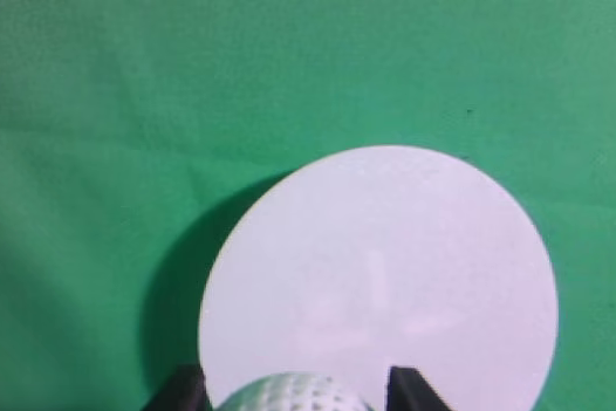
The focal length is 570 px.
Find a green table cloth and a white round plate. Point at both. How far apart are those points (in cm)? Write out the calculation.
Green table cloth: pixel (97, 137), depth: about 19.4 cm
White round plate: pixel (387, 257), depth: about 18.9 cm
Gap across the image: about 10.4 cm
Depth gap = 19.4 - 18.9 = 0.5 cm
Total distance = sqrt(gap across the image^2 + depth gap^2) = sqrt(10.4^2 + 0.5^2) = 10.4 cm
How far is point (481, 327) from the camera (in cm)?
19.4
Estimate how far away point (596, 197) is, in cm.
19.4
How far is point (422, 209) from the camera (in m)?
0.188
